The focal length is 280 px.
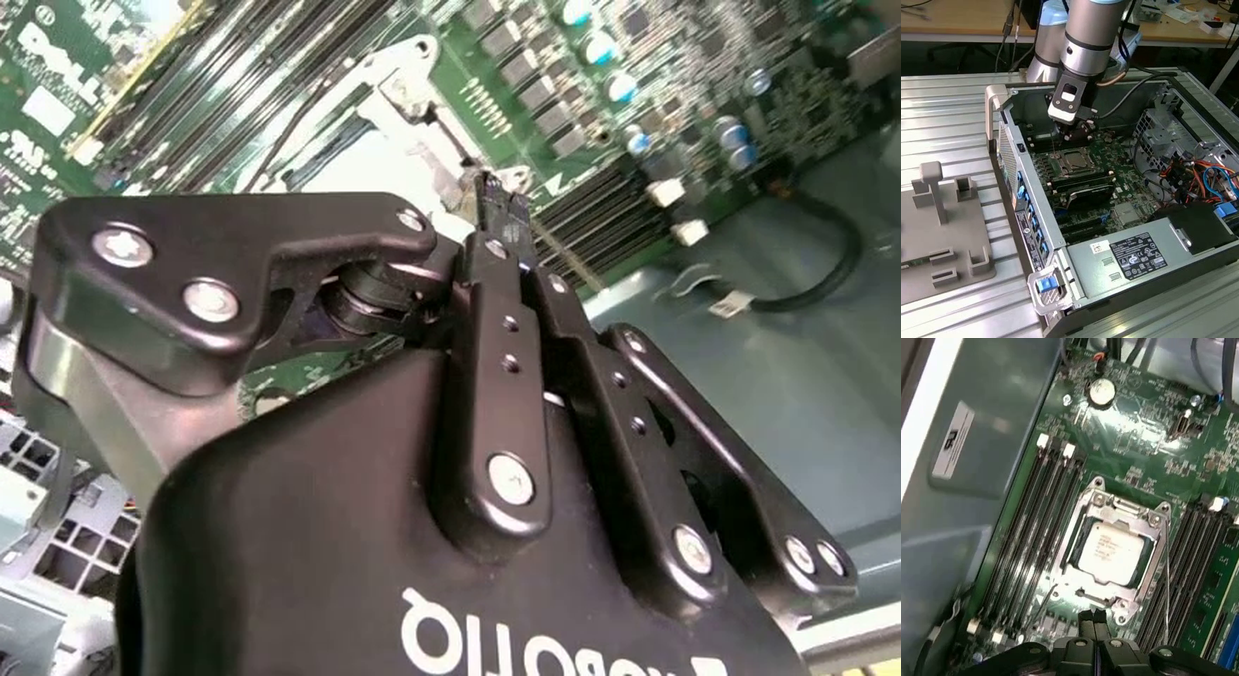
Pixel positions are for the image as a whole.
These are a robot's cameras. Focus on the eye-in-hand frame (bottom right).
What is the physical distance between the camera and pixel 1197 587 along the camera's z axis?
0.706 ft

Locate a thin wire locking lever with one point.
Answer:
(1167, 581)

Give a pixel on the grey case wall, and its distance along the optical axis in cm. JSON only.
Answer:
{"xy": [947, 514], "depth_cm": 12.9}

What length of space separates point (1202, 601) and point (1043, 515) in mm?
136

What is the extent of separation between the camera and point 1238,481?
0.22 metres

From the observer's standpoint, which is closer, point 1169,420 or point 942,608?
point 942,608

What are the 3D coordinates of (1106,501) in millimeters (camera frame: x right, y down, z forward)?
(28, -5, 217)

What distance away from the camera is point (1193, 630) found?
0.20 meters

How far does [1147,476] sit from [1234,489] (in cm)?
7.0

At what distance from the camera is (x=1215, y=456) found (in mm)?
220

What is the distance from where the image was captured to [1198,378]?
23.5cm

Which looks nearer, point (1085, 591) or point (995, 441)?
point (995, 441)

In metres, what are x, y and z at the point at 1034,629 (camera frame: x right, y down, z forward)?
(-0.028, 0.097, 0.219)

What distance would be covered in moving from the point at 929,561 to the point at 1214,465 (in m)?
0.21

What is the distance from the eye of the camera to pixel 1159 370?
23.5 cm

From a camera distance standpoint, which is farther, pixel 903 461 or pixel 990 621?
pixel 990 621

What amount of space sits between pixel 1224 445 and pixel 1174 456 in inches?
1.59

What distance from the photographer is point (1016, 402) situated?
166 millimetres

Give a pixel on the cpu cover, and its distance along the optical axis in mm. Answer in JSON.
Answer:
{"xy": [1090, 502], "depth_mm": 214}

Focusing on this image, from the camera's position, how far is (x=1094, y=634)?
125 millimetres
